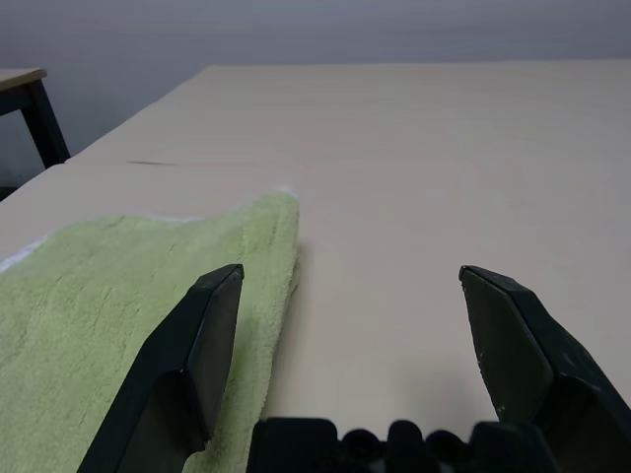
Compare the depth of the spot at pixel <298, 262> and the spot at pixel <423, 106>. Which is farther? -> the spot at pixel <423, 106>
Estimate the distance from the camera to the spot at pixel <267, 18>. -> 1.073 m
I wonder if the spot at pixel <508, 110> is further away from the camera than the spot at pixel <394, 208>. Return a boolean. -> true
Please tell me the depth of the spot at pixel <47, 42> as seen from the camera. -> 1.256 m
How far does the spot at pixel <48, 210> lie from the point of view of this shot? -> 0.353 m
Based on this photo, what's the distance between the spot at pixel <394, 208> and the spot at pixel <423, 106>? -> 0.369 m
